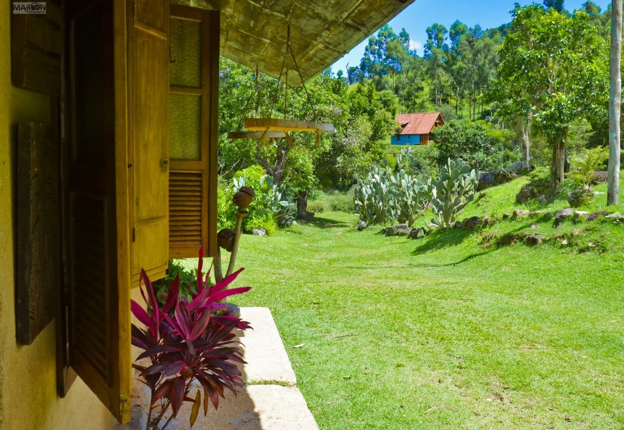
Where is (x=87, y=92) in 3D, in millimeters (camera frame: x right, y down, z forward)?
(-822, -447, 1998)

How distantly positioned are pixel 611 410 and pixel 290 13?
11.4 ft

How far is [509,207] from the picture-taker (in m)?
14.6

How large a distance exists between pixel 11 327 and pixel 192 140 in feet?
8.25

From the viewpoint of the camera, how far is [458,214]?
48.9 feet

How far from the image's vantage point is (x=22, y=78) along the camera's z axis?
1.66m

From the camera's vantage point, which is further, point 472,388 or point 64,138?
point 472,388

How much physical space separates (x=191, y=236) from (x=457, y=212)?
941 centimetres

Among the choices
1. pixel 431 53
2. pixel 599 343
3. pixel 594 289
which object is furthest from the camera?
pixel 431 53

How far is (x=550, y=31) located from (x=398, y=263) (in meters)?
8.33

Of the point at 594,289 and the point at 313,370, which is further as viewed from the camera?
the point at 594,289

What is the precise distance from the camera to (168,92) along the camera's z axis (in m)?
3.07

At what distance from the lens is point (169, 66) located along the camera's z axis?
3697 mm

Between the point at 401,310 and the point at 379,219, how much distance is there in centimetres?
981

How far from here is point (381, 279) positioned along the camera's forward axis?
838 cm

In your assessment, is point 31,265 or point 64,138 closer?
point 31,265

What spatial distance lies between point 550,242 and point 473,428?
578 centimetres

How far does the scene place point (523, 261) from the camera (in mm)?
8336

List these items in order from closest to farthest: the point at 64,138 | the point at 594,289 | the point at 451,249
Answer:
the point at 64,138 → the point at 594,289 → the point at 451,249

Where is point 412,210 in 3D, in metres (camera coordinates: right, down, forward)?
(2.72, -0.13, 14.80)

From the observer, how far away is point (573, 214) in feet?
29.1

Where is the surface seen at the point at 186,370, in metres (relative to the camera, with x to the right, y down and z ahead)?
(-0.53, 0.65, 2.31)

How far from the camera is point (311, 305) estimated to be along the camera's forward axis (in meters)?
6.58
